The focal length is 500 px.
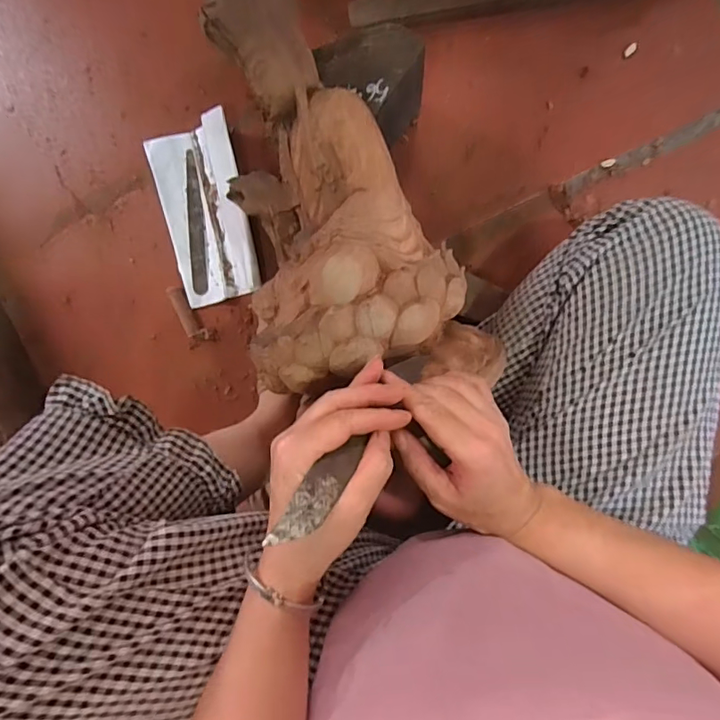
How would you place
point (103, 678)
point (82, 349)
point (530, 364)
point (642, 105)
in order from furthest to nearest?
point (82, 349) → point (642, 105) → point (530, 364) → point (103, 678)

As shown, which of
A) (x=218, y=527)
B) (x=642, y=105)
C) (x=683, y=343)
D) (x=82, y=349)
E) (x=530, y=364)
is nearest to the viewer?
(x=218, y=527)

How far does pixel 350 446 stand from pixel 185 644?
15.7 centimetres

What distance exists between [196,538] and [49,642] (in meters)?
0.093

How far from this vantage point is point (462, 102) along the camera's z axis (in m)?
0.586

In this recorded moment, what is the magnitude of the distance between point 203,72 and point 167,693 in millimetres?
631

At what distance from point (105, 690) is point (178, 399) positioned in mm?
389

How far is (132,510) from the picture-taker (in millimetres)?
344

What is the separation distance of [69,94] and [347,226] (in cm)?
47.5

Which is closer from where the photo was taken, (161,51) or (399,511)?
(399,511)

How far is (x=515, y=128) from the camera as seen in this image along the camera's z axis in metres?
0.583

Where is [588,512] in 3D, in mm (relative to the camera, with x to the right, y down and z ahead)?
(162, 108, 361)

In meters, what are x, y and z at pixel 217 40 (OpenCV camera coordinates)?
(-0.123, -0.278, 0.427)

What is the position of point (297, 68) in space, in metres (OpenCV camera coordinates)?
(-0.053, -0.248, 0.421)

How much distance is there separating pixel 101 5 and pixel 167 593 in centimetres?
69.5

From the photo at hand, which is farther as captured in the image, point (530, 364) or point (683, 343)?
point (530, 364)

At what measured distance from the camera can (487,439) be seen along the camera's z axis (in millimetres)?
345

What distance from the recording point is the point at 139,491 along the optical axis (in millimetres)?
355

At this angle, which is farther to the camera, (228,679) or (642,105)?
(642,105)

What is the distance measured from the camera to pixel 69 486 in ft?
1.052

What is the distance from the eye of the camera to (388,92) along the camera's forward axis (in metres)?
0.457

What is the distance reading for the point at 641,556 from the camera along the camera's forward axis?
33.4cm

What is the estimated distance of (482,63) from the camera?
1.903 feet
